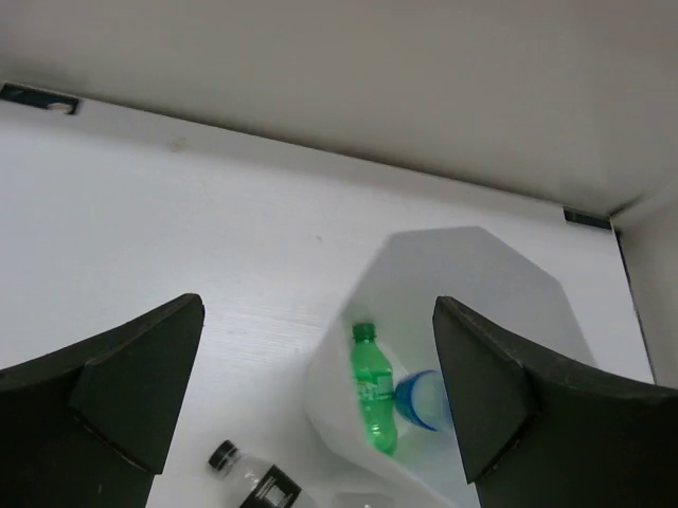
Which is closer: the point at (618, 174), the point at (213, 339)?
The point at (213, 339)
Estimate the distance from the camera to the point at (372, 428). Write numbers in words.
Nineteen inches
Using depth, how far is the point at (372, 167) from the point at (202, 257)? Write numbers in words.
Thirteen inches
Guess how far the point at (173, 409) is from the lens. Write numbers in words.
Five inches
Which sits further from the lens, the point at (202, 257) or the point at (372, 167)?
The point at (372, 167)
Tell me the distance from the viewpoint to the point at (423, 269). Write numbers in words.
Sixteen inches
